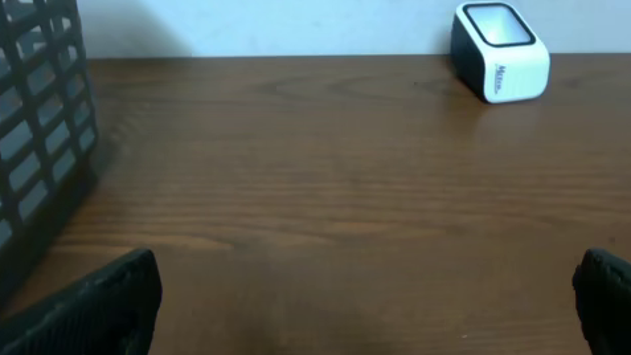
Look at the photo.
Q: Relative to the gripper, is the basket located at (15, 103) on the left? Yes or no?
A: Yes
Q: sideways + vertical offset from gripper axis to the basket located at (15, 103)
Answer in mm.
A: 202 mm to the left and 26 mm down
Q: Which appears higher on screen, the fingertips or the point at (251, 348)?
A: The fingertips
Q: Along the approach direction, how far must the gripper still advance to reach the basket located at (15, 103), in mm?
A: Around 155 mm
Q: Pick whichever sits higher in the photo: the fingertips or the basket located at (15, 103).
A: The basket located at (15, 103)
